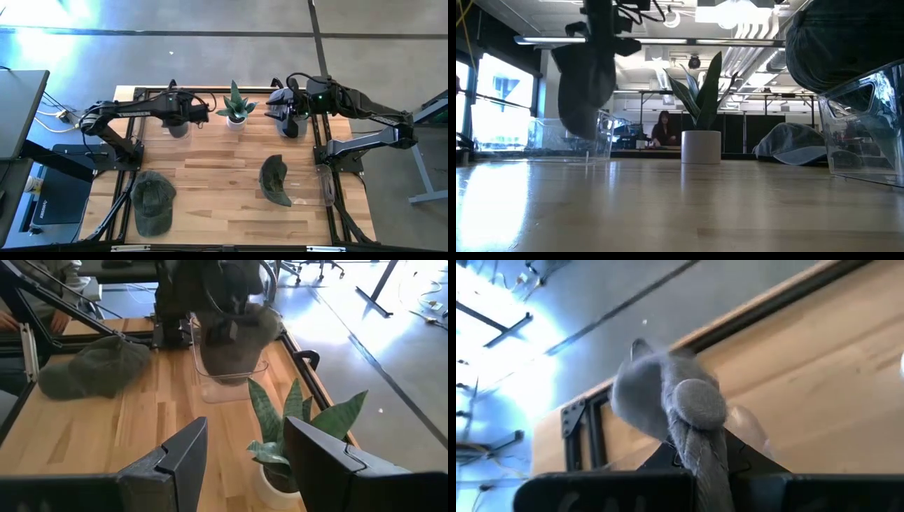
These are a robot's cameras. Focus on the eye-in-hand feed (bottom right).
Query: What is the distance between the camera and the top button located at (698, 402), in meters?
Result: ~0.073 m.
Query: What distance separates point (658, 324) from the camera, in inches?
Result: ~65.8 in.
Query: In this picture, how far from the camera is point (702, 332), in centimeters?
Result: ~38.7 cm.
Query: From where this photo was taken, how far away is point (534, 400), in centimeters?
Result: ~201.6 cm.
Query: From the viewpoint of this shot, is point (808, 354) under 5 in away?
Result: No.
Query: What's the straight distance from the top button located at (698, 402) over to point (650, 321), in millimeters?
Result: ~1736 mm.
